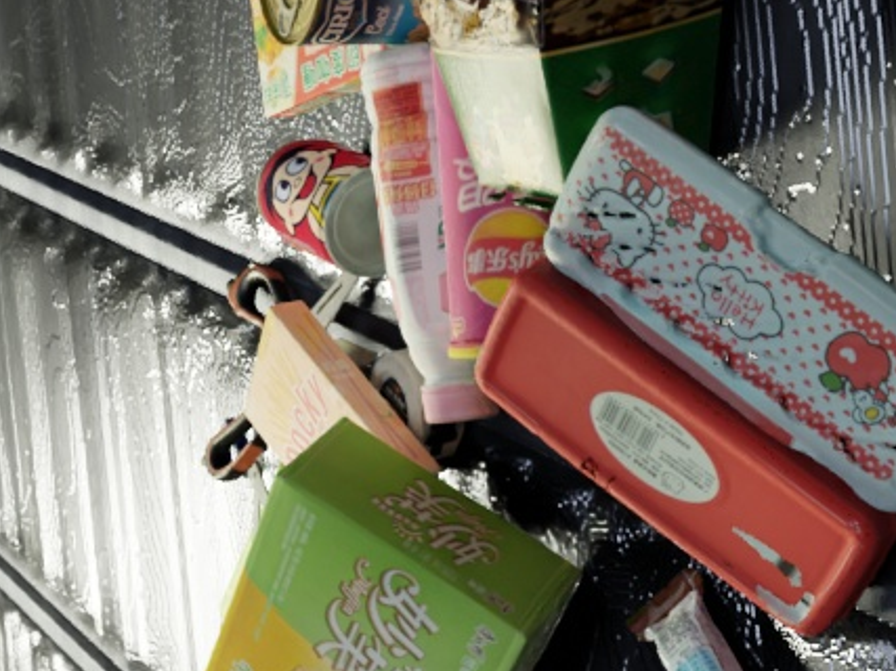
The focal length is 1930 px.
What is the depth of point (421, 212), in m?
0.98
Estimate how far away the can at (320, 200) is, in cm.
111.2
